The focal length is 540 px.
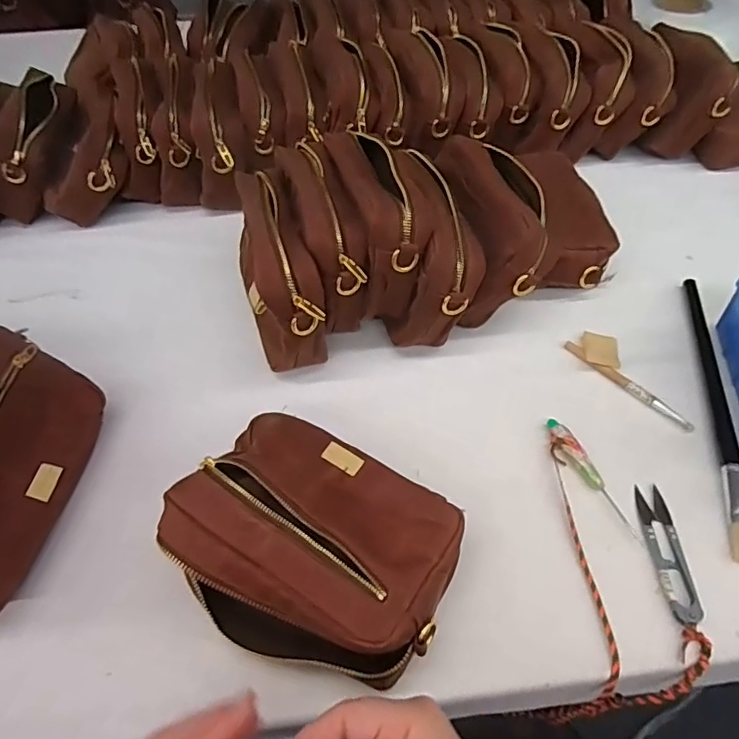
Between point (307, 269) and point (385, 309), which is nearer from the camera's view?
point (307, 269)

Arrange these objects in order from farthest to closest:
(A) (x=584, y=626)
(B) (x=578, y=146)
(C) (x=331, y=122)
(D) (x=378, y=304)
(B) (x=578, y=146) → (C) (x=331, y=122) → (D) (x=378, y=304) → (A) (x=584, y=626)

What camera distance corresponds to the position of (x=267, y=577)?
312mm

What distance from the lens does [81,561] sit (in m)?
0.415

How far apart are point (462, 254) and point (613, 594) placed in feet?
0.939

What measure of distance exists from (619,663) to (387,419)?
24.6 centimetres

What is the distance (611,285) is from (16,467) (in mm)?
577

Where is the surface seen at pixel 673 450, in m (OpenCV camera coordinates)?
(0.253, 0.068, 0.447)

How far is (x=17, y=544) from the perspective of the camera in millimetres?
380

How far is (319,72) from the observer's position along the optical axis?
2.253 feet

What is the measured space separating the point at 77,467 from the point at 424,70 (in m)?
0.571

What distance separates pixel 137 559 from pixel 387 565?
219 millimetres

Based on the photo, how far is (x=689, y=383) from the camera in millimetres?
493

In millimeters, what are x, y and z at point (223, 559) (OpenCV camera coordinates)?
(-85, 110, 312)

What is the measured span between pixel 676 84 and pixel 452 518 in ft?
2.170

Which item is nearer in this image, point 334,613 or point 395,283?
point 334,613

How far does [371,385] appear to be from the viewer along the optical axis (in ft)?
1.653

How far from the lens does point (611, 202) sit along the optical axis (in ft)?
2.272

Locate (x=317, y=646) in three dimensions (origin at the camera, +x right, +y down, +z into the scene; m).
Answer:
(-0.033, 0.176, 0.339)

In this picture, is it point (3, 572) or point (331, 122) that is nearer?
point (3, 572)

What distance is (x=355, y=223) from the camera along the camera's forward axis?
460 millimetres

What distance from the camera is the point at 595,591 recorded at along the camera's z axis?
37.5 cm

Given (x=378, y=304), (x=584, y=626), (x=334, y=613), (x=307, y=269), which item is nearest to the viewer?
(x=334, y=613)
